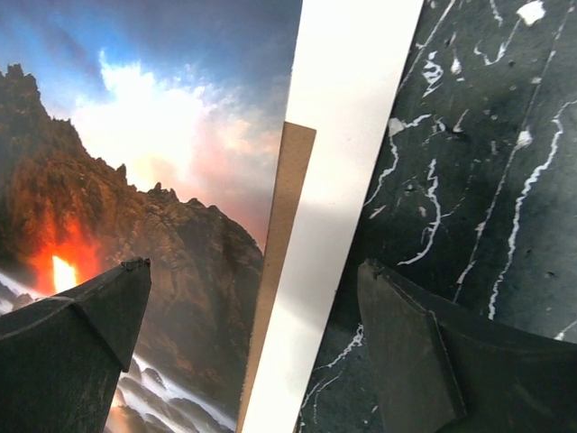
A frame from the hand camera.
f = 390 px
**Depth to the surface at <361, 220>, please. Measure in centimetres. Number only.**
15.0

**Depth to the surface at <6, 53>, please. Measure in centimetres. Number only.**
24.2

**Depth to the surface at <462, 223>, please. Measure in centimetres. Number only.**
13.4

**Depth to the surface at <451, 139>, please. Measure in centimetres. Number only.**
13.1

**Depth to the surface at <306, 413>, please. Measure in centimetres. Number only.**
17.5

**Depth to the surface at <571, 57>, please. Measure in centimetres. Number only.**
11.4

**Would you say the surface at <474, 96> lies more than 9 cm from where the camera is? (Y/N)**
Y

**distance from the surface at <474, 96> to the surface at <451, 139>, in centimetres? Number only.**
1.4

